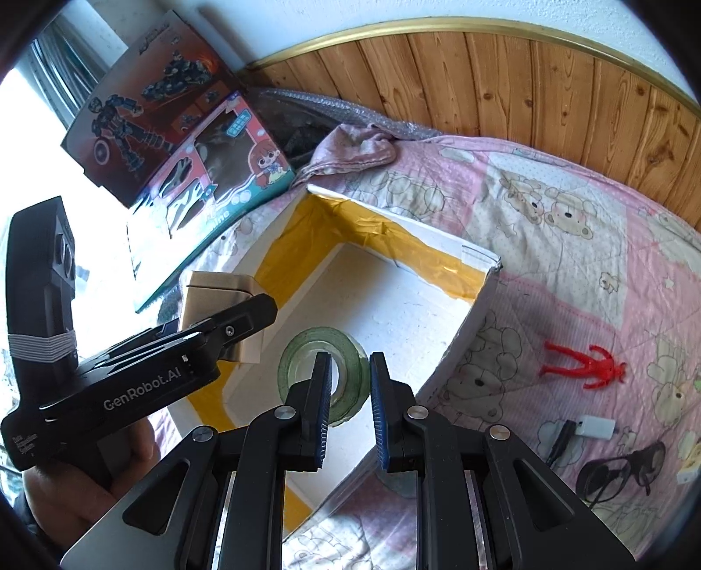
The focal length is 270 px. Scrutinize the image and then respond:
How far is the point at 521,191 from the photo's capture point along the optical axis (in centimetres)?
32.8

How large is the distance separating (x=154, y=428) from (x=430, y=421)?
1.846 ft

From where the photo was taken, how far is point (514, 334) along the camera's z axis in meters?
0.256

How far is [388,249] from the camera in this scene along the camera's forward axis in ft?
1.020

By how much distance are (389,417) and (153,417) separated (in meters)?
0.557

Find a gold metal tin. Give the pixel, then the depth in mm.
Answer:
(210, 293), 146 mm

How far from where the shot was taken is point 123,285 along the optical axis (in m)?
0.522

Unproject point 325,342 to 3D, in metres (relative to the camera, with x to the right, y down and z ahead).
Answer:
(-0.012, 0.027, 0.126)

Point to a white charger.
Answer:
(593, 426)

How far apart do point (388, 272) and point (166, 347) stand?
294mm

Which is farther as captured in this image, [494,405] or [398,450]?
[494,405]

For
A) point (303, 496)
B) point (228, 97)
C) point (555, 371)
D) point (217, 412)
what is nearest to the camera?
point (555, 371)

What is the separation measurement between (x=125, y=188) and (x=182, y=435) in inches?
25.82

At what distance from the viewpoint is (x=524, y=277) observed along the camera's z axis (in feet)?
0.904

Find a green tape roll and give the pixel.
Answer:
[306, 350]

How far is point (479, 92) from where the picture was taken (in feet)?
0.999

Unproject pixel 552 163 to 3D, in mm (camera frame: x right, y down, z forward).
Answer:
(322, -195, 310)

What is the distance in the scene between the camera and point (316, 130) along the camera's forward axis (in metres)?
0.525

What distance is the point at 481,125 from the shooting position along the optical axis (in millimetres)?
359

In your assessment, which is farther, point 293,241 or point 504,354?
point 293,241
